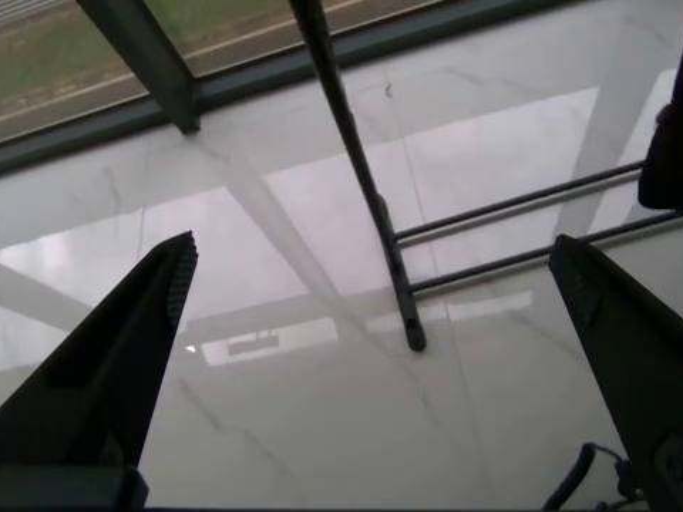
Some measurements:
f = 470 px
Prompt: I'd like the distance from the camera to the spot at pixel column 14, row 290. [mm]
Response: The depth is 1243 millimeters.

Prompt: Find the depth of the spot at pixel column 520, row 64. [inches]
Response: Roughly 48.2 inches from the viewpoint.

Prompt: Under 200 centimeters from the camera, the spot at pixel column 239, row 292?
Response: yes

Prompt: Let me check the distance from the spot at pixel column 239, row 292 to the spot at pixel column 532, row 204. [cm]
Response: Looks like 71.4 centimeters.

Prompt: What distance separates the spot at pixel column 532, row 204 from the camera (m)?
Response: Roughly 1.061 meters from the viewpoint.

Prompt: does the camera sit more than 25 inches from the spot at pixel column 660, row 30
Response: yes

